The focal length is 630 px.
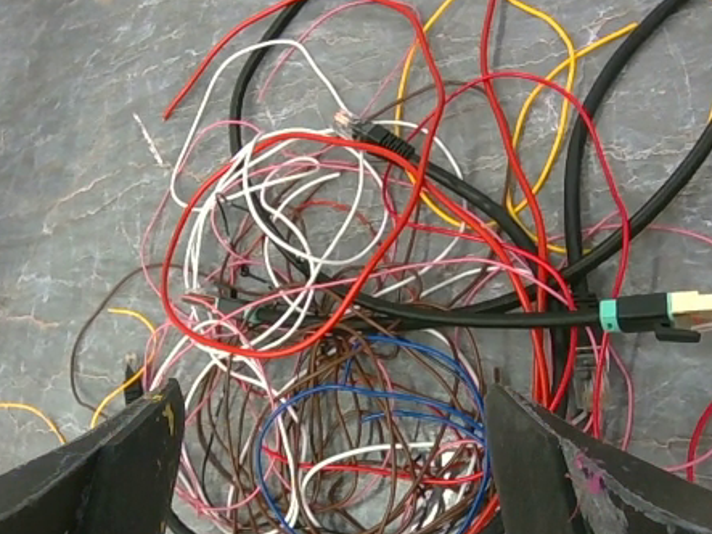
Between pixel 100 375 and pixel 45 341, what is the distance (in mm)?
60

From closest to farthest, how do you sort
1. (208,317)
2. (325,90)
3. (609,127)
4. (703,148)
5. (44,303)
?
(703,148) → (609,127) → (208,317) → (325,90) → (44,303)

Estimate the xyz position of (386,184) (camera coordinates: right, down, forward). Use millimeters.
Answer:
(14, -39, 303)

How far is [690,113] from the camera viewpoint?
0.848ft

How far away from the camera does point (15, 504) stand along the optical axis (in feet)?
0.26

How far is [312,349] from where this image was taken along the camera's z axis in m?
0.28

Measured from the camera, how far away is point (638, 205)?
25.5 centimetres

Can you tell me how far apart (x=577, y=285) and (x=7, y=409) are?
34.9 centimetres

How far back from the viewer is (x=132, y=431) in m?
0.11

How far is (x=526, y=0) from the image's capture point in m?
0.31

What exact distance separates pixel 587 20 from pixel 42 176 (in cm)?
37.1

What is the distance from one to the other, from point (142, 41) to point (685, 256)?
0.38 metres

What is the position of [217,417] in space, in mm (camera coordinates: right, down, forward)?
(-69, 75, 308)

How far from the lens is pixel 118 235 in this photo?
0.39 m

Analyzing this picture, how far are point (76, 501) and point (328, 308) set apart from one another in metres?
0.20

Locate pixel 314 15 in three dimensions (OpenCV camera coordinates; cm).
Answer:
(-2.5, -14.7, 38.0)

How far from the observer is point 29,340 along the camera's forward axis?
0.40m

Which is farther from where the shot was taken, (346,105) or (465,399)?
(346,105)

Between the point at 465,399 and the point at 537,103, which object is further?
the point at 537,103

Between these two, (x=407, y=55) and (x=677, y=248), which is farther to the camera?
(x=407, y=55)

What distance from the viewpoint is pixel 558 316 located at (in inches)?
8.72

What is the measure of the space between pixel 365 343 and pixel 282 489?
0.08 meters

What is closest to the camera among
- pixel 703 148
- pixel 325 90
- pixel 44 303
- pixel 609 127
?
pixel 703 148
